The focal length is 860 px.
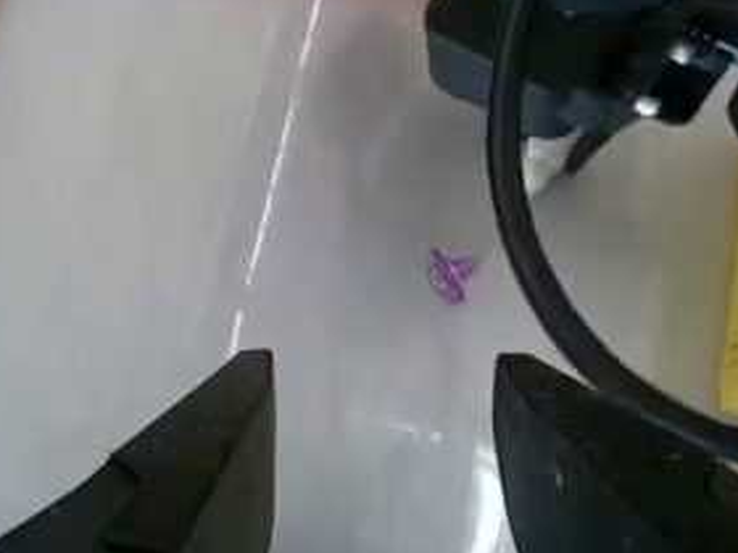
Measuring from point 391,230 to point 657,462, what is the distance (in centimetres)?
25.9

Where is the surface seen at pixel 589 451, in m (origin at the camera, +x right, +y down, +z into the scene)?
(0.020, 0.016, 0.080)

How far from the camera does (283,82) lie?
347mm

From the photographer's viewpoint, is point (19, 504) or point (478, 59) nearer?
point (478, 59)

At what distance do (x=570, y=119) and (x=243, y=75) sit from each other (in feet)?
0.52

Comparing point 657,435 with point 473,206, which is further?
point 473,206

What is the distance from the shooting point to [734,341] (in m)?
0.33

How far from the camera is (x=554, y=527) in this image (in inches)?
3.49

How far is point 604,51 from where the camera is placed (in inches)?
8.62

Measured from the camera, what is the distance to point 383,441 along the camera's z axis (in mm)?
311

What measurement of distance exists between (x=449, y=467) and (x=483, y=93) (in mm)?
139

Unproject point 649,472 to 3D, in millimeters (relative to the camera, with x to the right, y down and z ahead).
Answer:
(24, 17, 75)

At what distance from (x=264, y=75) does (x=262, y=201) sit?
0.183 feet

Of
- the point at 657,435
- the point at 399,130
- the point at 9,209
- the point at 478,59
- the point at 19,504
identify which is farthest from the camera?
the point at 399,130

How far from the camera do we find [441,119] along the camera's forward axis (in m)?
0.35

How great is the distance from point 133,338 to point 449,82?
150mm

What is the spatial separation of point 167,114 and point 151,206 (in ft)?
0.13

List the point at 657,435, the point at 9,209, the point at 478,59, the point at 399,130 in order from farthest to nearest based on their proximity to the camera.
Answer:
1. the point at 399,130
2. the point at 9,209
3. the point at 478,59
4. the point at 657,435

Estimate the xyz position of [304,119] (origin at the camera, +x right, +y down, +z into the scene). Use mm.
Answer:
(-27, -64, 343)

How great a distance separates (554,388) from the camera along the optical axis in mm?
95

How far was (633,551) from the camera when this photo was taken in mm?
73

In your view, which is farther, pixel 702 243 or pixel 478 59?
pixel 702 243

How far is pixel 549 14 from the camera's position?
8.63 inches
